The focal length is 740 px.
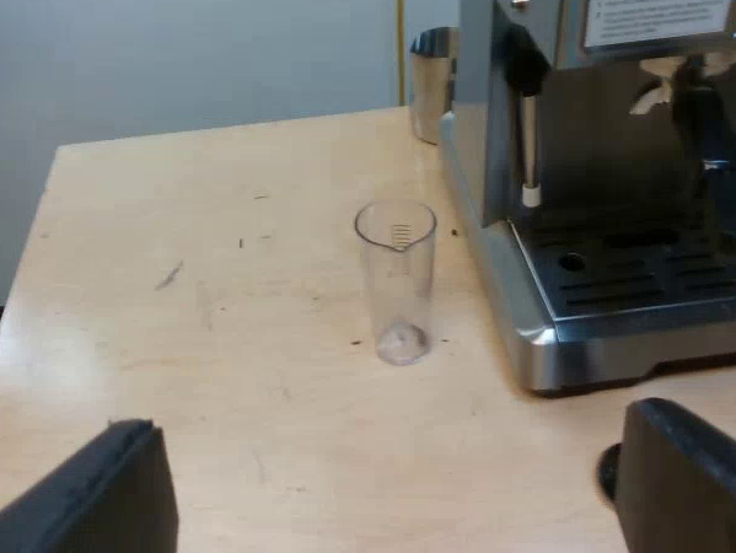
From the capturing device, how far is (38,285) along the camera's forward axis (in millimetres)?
611

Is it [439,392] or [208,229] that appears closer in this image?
[439,392]

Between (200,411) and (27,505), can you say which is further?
(200,411)

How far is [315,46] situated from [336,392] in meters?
0.807

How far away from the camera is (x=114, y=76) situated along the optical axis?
1190 millimetres

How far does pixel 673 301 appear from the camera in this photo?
1.563 feet

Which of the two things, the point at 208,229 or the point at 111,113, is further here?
the point at 111,113

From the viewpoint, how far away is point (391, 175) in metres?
0.705

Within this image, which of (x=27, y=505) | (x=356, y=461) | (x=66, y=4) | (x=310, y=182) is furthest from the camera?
(x=66, y=4)

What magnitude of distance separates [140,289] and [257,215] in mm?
124

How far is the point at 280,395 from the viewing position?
50.8 cm

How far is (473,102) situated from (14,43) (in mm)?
884

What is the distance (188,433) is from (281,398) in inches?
2.53

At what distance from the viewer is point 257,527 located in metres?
0.433

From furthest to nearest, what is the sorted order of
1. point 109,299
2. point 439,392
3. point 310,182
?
point 310,182
point 109,299
point 439,392

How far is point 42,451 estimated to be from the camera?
0.485 meters

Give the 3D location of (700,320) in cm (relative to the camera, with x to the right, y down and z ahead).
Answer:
(20.9, 2.7, 46.8)

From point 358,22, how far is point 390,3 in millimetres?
56

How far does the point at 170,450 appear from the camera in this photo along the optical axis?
47.9 cm

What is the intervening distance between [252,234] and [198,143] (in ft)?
0.563

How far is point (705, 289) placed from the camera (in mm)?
484

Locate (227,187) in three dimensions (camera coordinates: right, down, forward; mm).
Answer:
(-131, -83, 703)

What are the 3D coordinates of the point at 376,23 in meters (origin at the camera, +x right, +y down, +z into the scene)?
(0.014, -0.390, 1.167)
